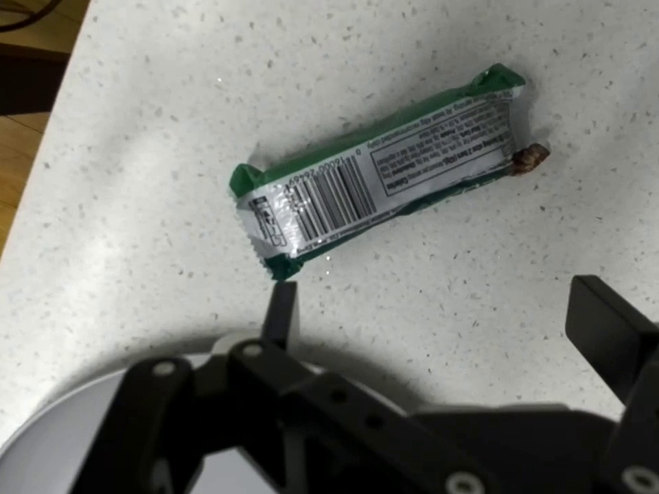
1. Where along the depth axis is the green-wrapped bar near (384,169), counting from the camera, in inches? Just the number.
7.8
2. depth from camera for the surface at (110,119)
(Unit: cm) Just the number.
21.3
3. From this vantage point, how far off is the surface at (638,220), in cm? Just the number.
23.8
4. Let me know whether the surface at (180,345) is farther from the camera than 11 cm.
yes
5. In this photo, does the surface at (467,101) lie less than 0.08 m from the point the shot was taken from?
no
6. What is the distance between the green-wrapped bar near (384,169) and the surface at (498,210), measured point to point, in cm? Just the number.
6.9
